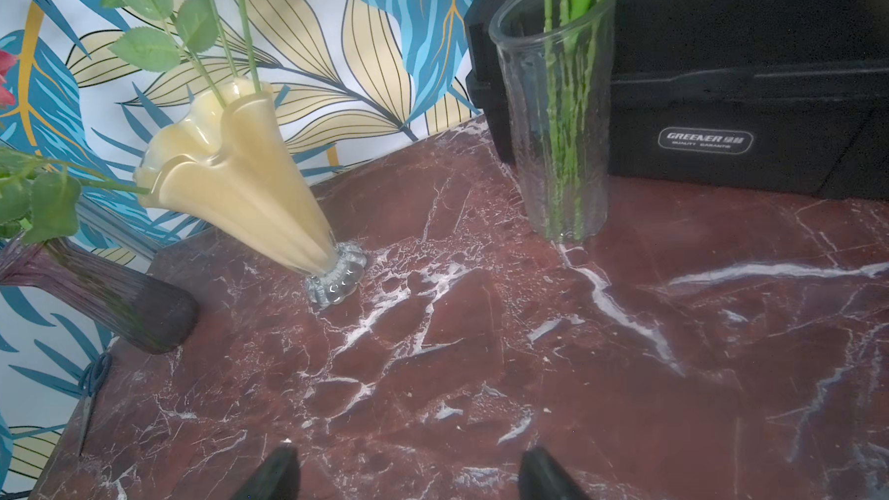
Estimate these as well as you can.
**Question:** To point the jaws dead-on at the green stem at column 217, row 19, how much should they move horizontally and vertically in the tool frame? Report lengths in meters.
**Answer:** 0.178 left, 0.147 up

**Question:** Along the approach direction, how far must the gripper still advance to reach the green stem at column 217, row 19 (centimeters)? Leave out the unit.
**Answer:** 31.2

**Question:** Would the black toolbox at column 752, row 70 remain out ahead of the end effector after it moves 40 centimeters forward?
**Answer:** no

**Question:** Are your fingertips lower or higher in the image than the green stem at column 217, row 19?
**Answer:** lower

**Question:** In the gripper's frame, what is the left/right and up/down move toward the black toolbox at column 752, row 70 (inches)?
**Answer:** 9.1 right, 4.0 up

